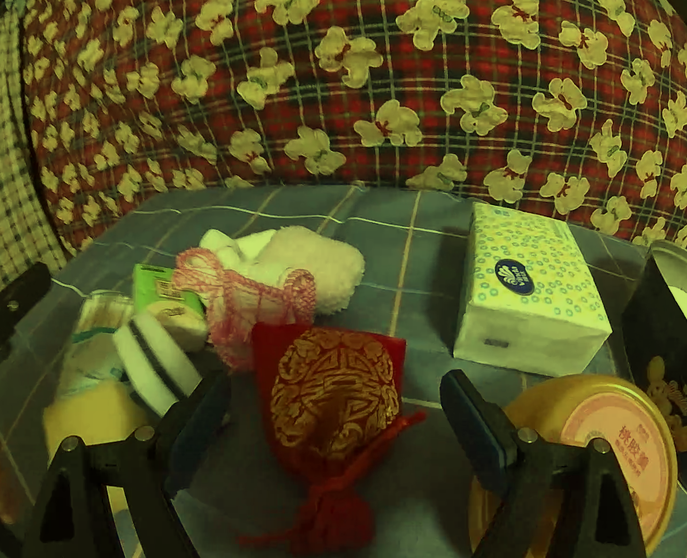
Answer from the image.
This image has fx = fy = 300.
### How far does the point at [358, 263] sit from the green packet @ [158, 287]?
roughly 14.3 centimeters

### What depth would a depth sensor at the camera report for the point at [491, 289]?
roughly 14.2 centimeters

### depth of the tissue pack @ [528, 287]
roughly 14.0 centimeters

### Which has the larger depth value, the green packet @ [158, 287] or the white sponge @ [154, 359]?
the green packet

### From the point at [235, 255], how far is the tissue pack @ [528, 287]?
roughly 17.9 centimeters

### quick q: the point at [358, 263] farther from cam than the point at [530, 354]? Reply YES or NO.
YES

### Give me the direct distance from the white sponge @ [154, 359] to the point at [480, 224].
roughly 21.5 centimeters

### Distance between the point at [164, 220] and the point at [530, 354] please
roughly 43.4 centimeters

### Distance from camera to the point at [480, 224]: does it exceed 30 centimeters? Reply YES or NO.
NO

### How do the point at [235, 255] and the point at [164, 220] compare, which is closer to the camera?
the point at [235, 255]

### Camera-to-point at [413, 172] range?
roughly 34.3 centimeters

